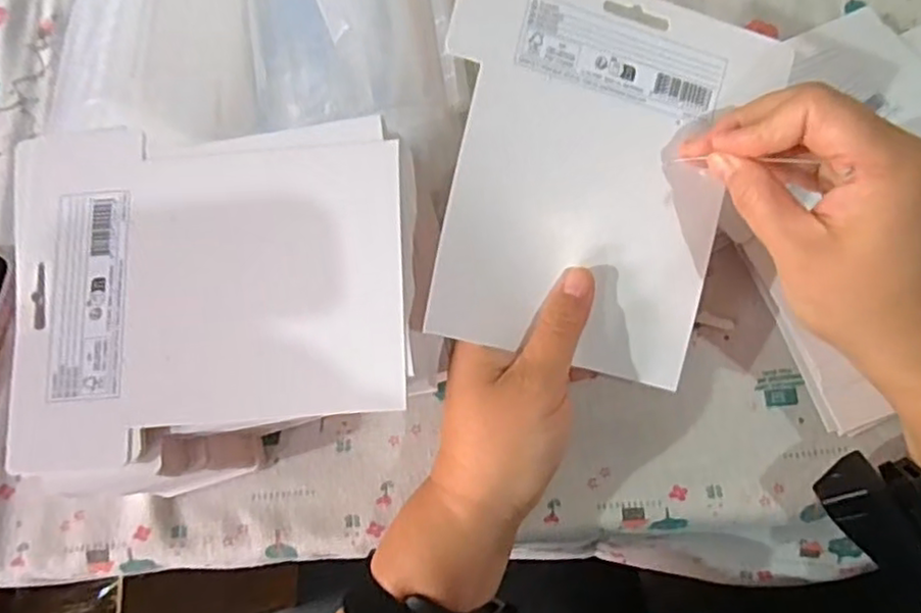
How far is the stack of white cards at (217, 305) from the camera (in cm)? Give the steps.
Edge pixels: (14, 289), (426, 289)
Real span ≈ 21.0 cm
Span in the image = 426 - 14 = 412 px
Focal length ≈ 690 px
Distance = focal length · real span / span in the image = 690 · 21.0 / 412 = 35.2 cm
